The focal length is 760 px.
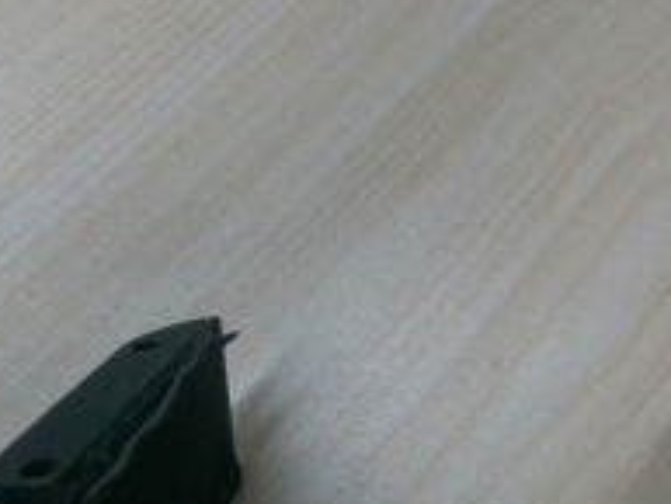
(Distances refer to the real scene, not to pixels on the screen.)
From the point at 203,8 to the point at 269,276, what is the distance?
0.057m

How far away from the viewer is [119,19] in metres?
0.148

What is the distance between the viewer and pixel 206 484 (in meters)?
0.085

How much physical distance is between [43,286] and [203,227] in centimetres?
2.5

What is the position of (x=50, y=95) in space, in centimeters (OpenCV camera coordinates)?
(-4.8, -2.7, 14.2)

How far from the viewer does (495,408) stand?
10.6 centimetres

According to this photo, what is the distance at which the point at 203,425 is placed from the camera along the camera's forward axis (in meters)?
0.084

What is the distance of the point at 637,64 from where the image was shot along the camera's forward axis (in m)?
0.130

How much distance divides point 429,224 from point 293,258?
2.2 cm

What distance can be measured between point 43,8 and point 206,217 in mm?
56

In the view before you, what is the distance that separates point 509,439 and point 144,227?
66 mm

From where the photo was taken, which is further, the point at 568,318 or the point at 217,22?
the point at 217,22

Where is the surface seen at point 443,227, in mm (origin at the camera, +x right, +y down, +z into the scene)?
(17, -4, 120)

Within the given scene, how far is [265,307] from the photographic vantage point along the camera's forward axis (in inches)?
4.64

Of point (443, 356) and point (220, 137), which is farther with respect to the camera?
point (220, 137)

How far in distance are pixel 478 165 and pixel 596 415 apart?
4.6 centimetres

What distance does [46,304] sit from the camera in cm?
12.3

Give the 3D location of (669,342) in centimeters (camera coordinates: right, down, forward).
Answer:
(5.0, 1.3, 10.6)

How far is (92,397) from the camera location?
2.97 inches

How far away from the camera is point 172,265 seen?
123 millimetres
